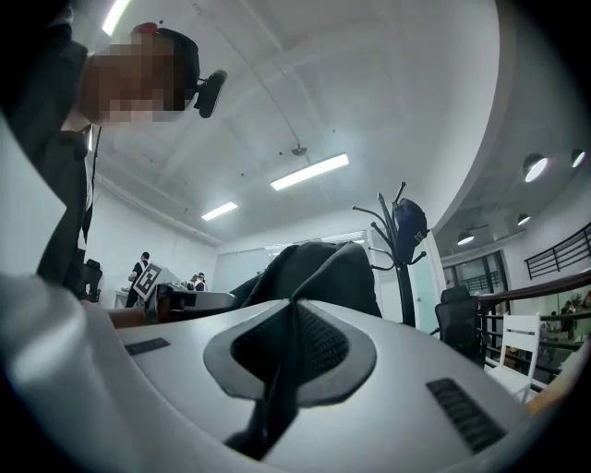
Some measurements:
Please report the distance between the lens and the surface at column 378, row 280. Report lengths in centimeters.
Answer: 202.9 cm.
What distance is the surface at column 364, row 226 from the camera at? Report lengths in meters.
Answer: 2.488 m.
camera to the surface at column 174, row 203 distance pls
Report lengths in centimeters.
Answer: 323.0 cm.
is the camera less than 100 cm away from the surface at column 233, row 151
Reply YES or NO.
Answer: NO.
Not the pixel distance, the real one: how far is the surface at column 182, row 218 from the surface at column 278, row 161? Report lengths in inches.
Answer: 128.4 in.
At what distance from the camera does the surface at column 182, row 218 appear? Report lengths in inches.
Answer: 134.5 in.
